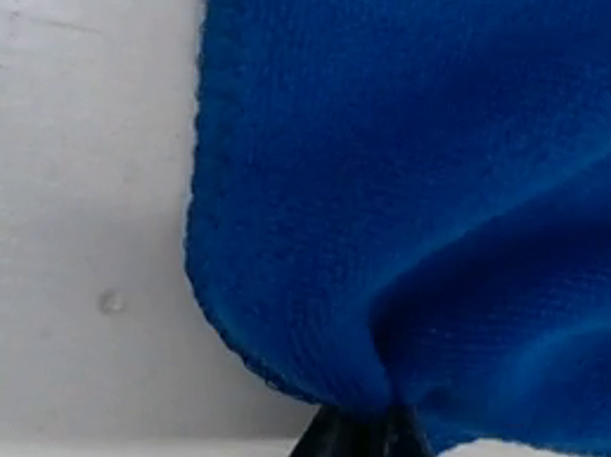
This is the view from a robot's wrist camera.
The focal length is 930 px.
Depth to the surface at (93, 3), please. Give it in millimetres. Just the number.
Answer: 111
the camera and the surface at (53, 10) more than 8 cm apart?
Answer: yes
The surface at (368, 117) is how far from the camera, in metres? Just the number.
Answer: 0.115
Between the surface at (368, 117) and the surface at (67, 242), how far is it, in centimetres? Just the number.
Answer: 4.4
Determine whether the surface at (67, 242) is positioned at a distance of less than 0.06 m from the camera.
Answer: no
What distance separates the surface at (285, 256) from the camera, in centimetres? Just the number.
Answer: 12.3
